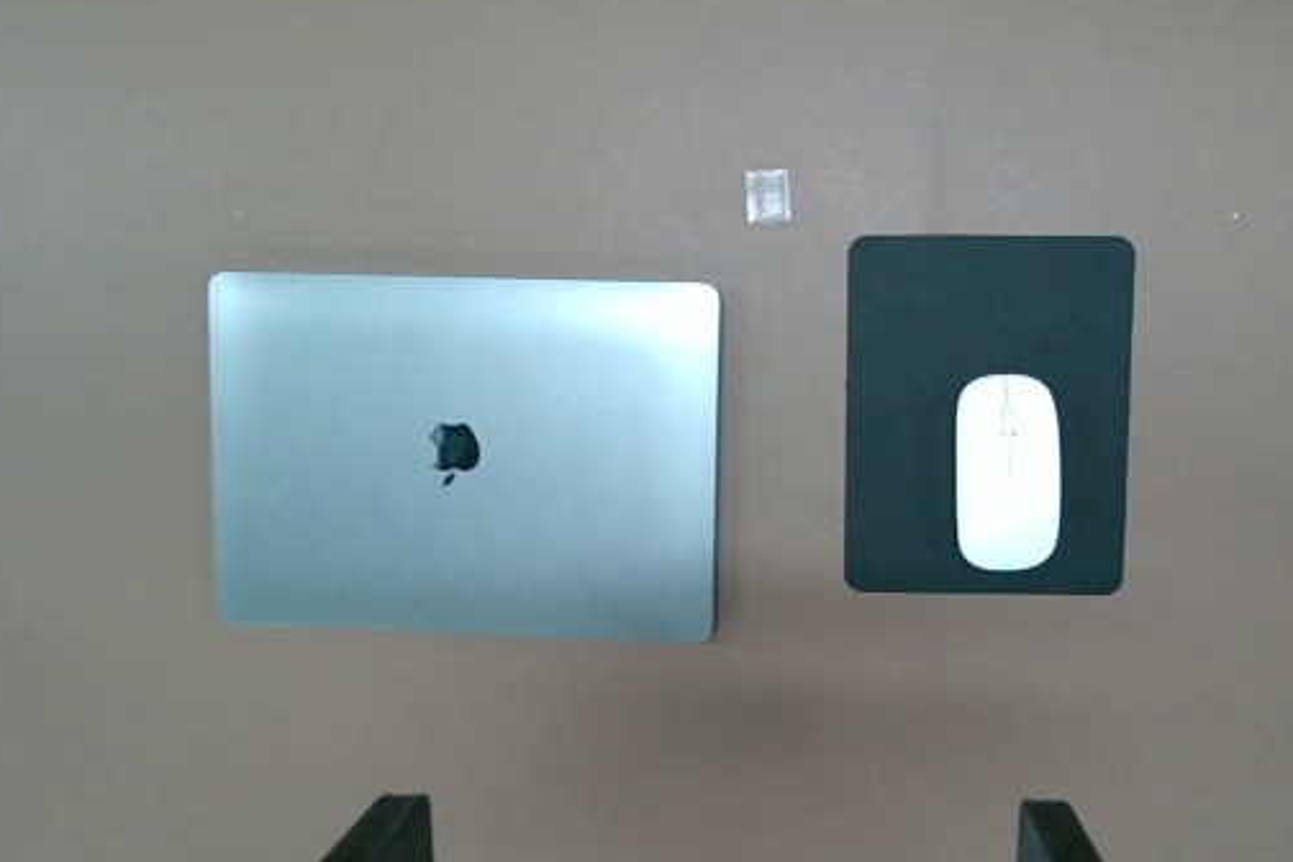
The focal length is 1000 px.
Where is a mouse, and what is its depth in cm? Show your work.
Pixel: (1006, 429)
Endpoints: (1008, 375), (1008, 570)
Apparent size = 570 − 375 = 195 px
True size ≈ 11.2 cm
Distance from the camera = focal length × true size / apparent size = 1000 × 11.2 / 195 = 57.4 cm
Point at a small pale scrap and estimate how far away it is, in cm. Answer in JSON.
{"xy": [768, 185], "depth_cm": 56.3}
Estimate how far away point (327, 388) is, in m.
0.58
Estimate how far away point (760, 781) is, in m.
0.60
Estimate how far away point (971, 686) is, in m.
0.59
